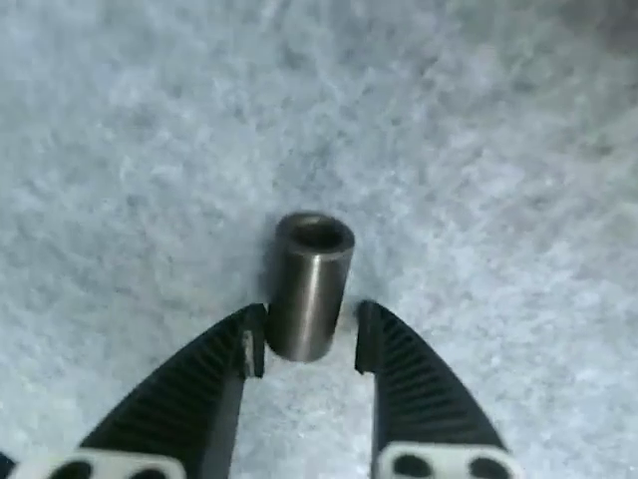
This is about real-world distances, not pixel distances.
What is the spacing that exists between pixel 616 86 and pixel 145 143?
10.0 centimetres

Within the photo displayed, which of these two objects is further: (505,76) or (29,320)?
(29,320)

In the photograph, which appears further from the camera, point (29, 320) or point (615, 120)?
point (29, 320)

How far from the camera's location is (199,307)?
12.8 centimetres

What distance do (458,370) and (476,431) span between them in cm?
5.6

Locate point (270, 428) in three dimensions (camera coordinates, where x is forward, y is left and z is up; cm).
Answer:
(15.6, 1.9, -6.5)

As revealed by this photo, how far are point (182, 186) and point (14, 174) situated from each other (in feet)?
0.133

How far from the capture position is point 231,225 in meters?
0.112

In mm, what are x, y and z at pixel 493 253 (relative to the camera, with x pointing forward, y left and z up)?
(114, -42, -4)

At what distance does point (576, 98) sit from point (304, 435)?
0.131 m

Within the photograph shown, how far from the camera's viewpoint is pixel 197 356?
0.101 meters

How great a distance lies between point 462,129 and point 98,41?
7.7cm

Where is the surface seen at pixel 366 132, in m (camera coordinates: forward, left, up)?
(0.098, -0.009, 0.023)

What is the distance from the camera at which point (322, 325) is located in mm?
112

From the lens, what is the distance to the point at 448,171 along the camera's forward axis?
10.2 cm

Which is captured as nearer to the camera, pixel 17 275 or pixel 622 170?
pixel 622 170

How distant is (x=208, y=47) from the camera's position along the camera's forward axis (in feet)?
0.296

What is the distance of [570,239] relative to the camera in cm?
11.0

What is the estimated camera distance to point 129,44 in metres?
0.090

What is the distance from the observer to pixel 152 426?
0.270 ft

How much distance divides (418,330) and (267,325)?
4.3 centimetres
